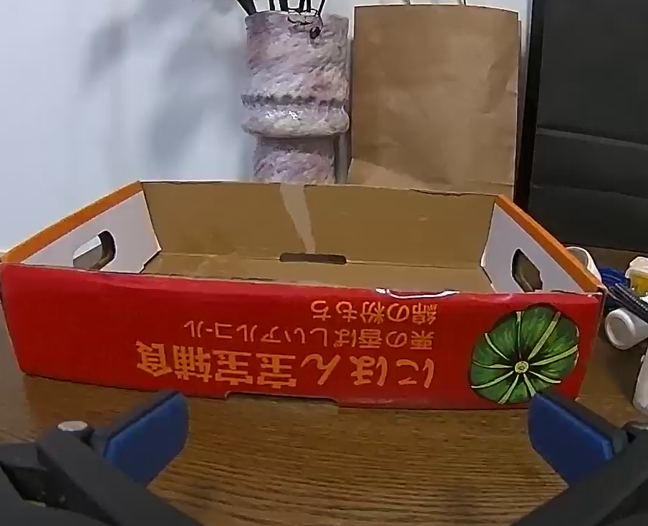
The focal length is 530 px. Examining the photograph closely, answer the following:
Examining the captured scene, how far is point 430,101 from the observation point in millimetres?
611

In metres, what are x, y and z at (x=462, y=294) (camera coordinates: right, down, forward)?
(0.064, 0.015, 0.243)

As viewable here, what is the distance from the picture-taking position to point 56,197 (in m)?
0.867

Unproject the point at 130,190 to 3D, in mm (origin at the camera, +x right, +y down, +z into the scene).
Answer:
(-170, -63, 445)

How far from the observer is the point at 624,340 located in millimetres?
327

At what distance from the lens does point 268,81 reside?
587 mm

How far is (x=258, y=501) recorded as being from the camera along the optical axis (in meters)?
0.207

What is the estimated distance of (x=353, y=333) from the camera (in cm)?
25.2

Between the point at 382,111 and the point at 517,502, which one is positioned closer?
the point at 517,502

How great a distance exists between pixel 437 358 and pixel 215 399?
0.119 meters

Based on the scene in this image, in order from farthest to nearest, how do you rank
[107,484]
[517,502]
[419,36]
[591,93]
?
[419,36] > [591,93] > [517,502] > [107,484]

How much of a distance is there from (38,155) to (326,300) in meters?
0.823

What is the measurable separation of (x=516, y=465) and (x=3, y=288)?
281mm

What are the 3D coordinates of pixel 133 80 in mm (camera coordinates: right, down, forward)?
(-302, -284, 766)

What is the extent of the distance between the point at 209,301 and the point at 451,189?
43.7 cm

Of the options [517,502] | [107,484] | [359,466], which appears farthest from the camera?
[359,466]

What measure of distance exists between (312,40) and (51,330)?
0.442m

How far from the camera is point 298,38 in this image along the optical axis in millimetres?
566

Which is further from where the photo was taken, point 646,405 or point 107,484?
point 646,405

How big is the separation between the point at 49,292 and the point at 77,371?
5.0cm

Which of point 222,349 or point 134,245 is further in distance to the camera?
point 134,245

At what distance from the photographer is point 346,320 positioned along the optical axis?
0.818ft

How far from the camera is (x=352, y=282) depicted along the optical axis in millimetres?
437
